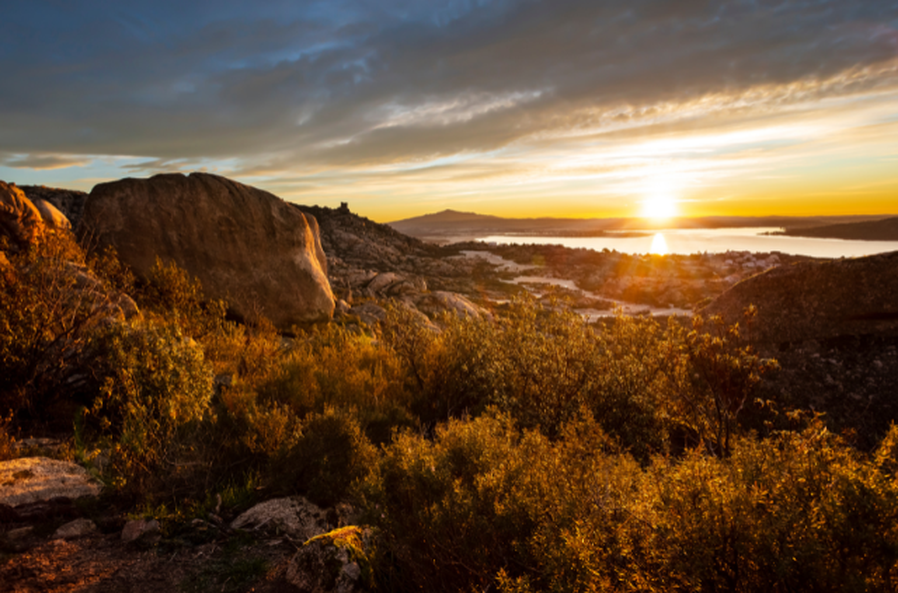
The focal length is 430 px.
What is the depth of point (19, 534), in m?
3.792
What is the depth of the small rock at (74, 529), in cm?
397.7
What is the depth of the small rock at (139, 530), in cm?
402.0
